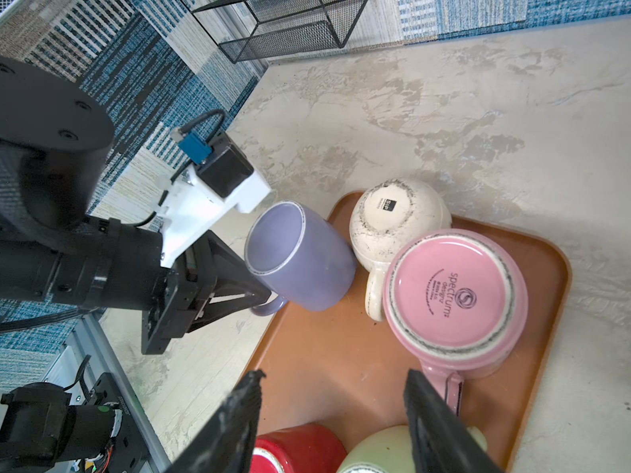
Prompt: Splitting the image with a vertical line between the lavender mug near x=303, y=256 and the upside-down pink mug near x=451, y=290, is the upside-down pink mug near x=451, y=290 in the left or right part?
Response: right

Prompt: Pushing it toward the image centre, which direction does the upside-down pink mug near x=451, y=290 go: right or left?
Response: left

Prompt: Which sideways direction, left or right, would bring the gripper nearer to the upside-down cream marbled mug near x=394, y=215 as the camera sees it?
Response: right

